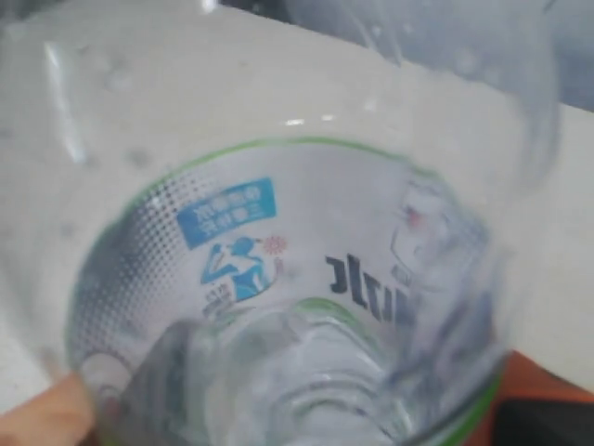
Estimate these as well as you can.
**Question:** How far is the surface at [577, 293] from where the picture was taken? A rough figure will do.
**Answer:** Approximately 12 in.

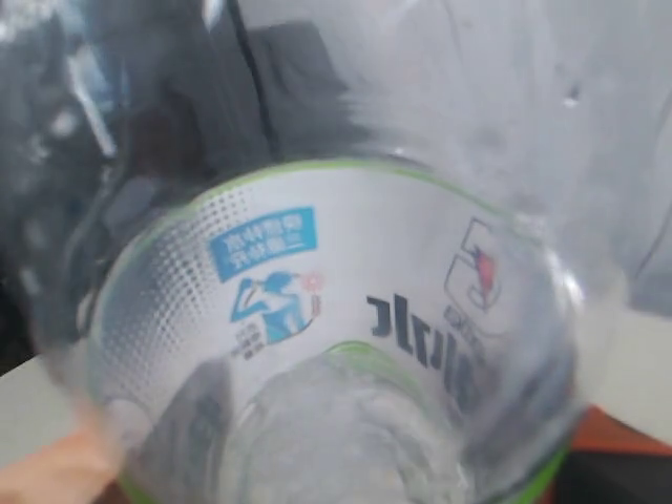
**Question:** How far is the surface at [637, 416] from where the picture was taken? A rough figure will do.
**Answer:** Approximately 17 in.

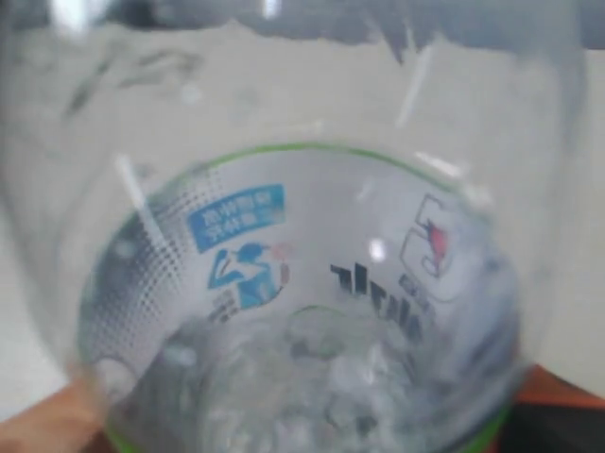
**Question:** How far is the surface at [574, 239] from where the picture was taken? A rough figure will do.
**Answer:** Approximately 13 in.

